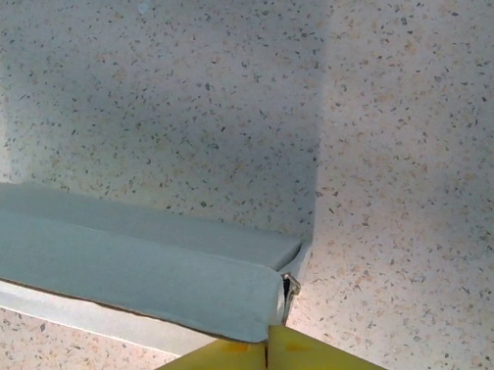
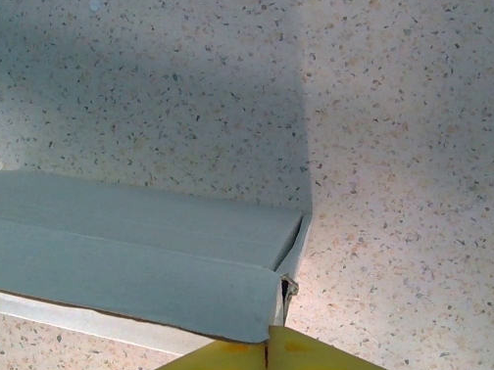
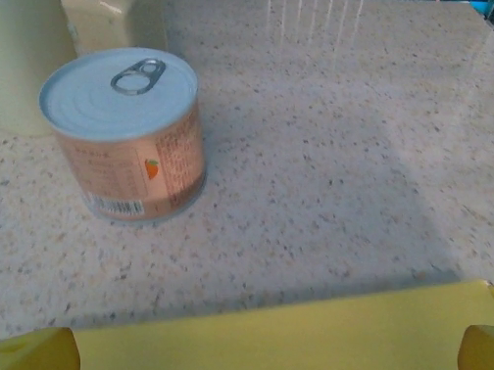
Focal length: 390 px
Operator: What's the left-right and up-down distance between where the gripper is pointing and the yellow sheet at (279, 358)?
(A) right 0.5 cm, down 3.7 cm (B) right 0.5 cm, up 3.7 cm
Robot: A
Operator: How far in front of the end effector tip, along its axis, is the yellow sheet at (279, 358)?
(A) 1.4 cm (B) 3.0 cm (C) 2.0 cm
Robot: B
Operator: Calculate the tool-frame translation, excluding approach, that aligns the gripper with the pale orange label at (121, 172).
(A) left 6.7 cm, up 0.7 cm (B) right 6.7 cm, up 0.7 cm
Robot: A
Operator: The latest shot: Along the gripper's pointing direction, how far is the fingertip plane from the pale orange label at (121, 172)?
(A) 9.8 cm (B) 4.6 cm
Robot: A
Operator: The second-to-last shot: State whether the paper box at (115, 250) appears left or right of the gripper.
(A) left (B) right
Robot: A
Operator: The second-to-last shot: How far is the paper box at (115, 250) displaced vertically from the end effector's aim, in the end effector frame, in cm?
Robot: Up 1.7 cm.
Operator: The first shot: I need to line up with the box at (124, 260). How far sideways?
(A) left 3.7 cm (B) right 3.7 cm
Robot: A
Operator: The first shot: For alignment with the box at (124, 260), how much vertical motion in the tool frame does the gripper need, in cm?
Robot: Up 1.6 cm.
